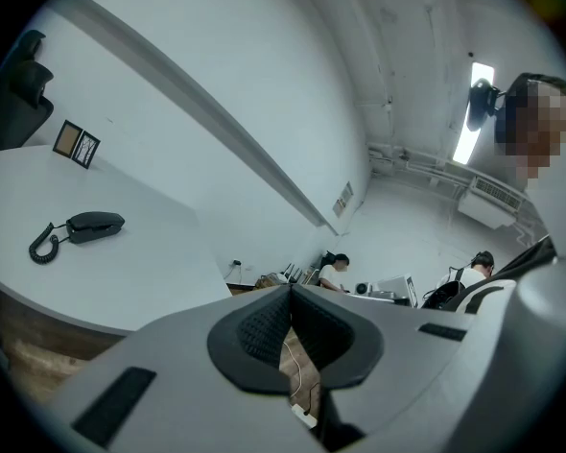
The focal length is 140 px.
### From this vantage point, how far off is the surface at (317, 248)? Answer in a sentence.
It's roughly 2.40 m from the lens.

### For this image, determine the depth of the surface at (272, 282). Tell me briefly.
1.78 m.

### Depth estimate for the surface at (365, 211), please. Tell me briefly.
Depth: 2.51 m.

### Can you tell how far the surface at (261, 259) is from the camera? Tell me briefly.
1.72 m.

### What's the camera depth reading for the surface at (365, 113)? Tell me briefly.
Close to 1.50 m.

### Which one is more distant from the lens: the surface at (258, 205) or the surface at (406, 220)? Answer in a sentence.
The surface at (406, 220) is further away.

### Now find how far the surface at (406, 220) is from the surface at (365, 113). Tell me briefly.
Just about 1.85 m.

